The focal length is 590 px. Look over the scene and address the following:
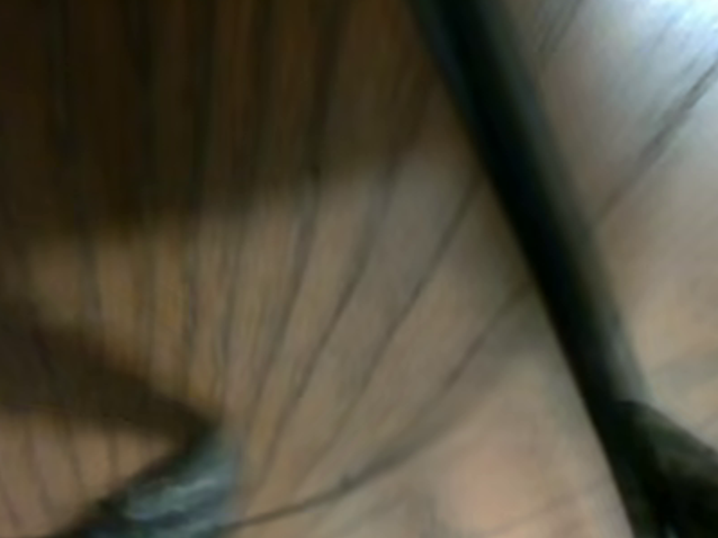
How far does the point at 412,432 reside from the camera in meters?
0.107

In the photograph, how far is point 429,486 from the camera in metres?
0.131

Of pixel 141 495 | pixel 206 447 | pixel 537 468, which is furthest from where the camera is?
pixel 537 468

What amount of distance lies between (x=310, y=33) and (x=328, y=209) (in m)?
0.019

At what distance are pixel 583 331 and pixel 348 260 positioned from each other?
0.041 m

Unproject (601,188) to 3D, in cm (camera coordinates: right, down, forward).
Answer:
(2.7, -0.9, 6.2)

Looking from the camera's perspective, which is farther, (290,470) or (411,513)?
(411,513)

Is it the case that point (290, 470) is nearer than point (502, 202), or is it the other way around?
point (502, 202)

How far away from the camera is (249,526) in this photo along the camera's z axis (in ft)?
0.452

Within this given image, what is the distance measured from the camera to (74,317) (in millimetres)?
73

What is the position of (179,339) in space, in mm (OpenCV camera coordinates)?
(-23, 9, 78)

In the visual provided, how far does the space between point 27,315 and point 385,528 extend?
0.110 metres

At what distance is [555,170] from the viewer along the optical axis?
59 mm

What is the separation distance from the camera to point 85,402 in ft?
0.291

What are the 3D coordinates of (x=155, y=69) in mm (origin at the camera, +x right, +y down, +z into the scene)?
(-16, -16, 48)

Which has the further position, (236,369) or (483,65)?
(236,369)

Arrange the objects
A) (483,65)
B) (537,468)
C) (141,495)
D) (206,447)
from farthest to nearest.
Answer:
1. (537,468)
2. (206,447)
3. (141,495)
4. (483,65)

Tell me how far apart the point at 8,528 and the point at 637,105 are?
137 mm

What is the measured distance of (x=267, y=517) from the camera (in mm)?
135

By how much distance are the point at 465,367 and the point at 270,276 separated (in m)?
0.037

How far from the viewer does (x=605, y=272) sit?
74 millimetres

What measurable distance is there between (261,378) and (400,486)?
0.187 feet

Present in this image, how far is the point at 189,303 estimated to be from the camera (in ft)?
0.237
